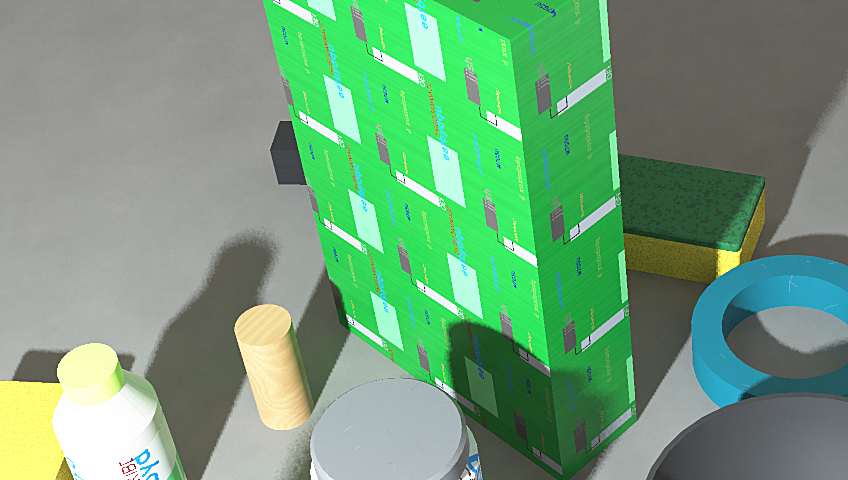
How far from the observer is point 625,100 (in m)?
1.103

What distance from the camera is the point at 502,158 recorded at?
0.745 meters

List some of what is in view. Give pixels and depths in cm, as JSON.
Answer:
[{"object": "sponge", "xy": [688, 218], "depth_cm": 96.3}]

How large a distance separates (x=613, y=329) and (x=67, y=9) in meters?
0.594

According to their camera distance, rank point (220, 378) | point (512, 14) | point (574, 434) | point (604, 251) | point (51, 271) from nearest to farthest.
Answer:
1. point (512, 14)
2. point (604, 251)
3. point (574, 434)
4. point (220, 378)
5. point (51, 271)

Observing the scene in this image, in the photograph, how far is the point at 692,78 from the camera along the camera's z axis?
1110 mm

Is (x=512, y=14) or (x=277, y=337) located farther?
(x=277, y=337)

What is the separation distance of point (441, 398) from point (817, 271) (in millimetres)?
277

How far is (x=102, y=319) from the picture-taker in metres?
1.017

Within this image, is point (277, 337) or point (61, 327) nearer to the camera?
point (277, 337)

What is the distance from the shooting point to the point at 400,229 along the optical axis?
0.859 metres

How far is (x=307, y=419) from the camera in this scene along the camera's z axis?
93.7 cm

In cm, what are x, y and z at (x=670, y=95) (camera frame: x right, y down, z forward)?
(15.9, -9.3, 110.0)

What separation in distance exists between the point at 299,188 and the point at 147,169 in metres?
0.108

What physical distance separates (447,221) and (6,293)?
1.163 ft

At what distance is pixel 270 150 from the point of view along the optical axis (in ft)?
3.503

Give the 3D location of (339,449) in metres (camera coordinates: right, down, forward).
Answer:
(-0.037, 0.091, 0.745)

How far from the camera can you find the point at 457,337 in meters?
0.879
